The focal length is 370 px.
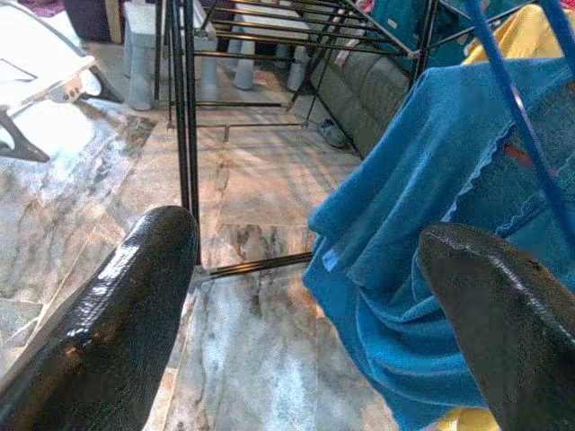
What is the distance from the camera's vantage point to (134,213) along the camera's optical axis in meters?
0.996

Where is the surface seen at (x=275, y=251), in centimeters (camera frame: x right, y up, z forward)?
(-4.3, -10.4, 102.7)

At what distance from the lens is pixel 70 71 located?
1024 millimetres

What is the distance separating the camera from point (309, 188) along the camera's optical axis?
4.057 ft

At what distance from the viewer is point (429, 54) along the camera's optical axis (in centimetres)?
92.7

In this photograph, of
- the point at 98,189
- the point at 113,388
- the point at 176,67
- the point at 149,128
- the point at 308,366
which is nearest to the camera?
the point at 113,388

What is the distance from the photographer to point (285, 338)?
33.97 inches

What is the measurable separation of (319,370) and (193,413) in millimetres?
282

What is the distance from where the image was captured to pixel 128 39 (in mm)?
1241

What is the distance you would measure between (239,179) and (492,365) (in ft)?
3.748

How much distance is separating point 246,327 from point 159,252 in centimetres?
82.6

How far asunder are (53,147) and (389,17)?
105.5 centimetres

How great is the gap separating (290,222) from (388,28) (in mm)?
639

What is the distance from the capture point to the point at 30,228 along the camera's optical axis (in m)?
0.892

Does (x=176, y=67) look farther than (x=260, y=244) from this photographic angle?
No

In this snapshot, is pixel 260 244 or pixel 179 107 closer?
pixel 179 107

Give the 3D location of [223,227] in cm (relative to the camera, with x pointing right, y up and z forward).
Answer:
(-19.1, -3.6, 103.8)

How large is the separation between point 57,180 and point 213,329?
610mm

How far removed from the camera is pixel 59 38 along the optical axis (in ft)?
3.646

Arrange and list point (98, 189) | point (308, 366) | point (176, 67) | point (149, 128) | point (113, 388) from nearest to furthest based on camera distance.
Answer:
point (113, 388) → point (176, 67) → point (308, 366) → point (98, 189) → point (149, 128)

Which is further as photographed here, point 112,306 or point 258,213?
point 258,213

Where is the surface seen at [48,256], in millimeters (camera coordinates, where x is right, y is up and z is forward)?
(-570, -98, 857)

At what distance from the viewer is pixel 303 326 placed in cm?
89.6
